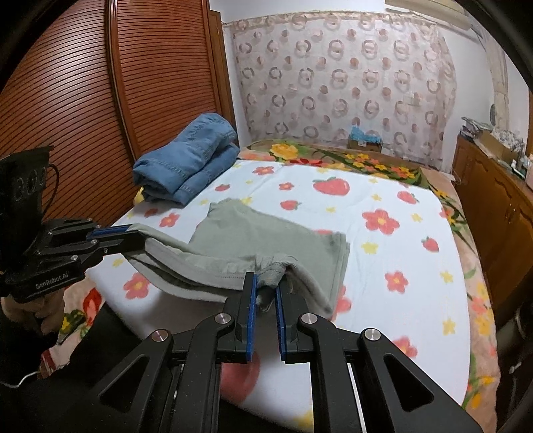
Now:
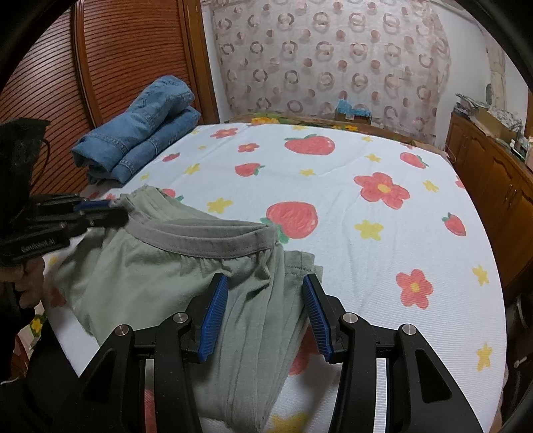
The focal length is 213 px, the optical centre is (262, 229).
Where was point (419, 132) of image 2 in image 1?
[426, 156]
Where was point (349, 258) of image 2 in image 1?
[356, 266]
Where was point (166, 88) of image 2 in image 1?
[214, 126]
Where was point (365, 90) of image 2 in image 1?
[377, 116]
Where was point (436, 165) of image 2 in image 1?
[425, 200]
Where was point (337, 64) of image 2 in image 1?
[351, 91]
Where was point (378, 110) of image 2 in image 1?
[389, 136]
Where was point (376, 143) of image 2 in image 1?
[380, 184]
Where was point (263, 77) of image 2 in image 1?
[281, 102]
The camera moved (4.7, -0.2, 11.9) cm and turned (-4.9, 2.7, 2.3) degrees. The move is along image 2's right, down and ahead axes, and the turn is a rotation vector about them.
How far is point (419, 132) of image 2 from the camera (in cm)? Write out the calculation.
Match in image 1: (426, 156)
Lens distortion: too large to triangulate
Depth: about 134.9 cm
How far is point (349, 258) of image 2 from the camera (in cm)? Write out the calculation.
Match in image 1: (356, 266)
Lens distortion: too large to triangulate
Depth: about 17.1 cm
